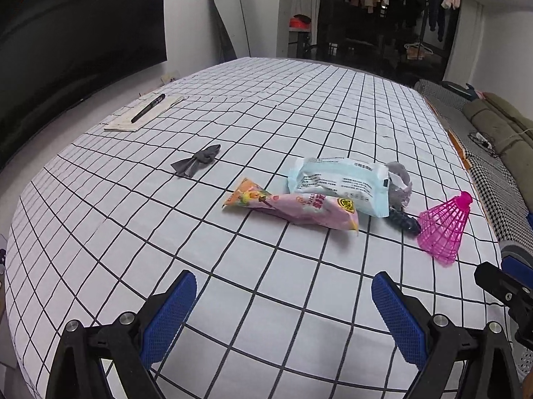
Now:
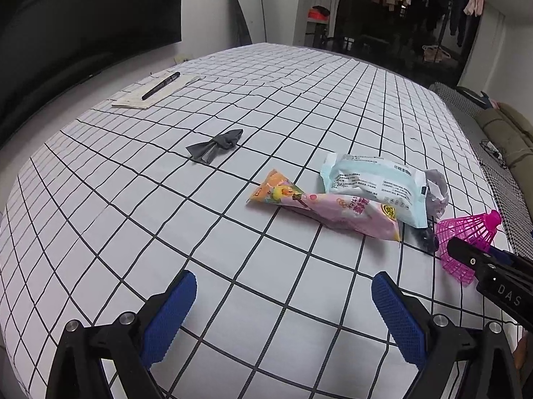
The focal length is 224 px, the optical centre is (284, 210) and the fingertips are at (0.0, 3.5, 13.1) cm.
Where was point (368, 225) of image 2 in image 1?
[329, 219]
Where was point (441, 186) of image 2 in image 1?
[403, 176]
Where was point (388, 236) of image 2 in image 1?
[346, 226]
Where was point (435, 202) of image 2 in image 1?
[399, 192]
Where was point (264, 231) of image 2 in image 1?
[237, 231]
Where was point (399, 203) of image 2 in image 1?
[359, 196]
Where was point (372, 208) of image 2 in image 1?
[329, 202]
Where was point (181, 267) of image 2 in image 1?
[168, 265]
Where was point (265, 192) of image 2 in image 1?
[236, 197]
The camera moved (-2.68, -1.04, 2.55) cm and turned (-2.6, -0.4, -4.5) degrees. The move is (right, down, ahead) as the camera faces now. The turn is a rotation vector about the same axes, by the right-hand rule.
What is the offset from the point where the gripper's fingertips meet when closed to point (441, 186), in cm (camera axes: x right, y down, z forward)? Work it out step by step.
In image 1: (403, 176)
Lens distortion: too large to triangulate
Estimated depth ≈ 19.3 cm
Right of the camera ≈ 16.6 cm
Down from the camera ≈ -2.6 cm
Offset = (right, down, depth) - fingertips = (16.6, -2.6, 19.3) - (0.0, 3.5, 13.1) = (16.6, -6.1, 6.2) cm
Between the fingers? no
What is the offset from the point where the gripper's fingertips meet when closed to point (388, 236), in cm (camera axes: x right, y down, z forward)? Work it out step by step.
In image 1: (346, 226)
Lens distortion: too large to triangulate
Estimated depth ≈ 15.6 cm
Right of the camera ≈ 7.9 cm
Down from the camera ≈ 1.9 cm
Offset = (right, down, depth) - fingertips = (7.9, 1.9, 15.6) - (0.0, 3.5, 13.1) = (7.9, -1.6, 2.5) cm
Between the fingers? no
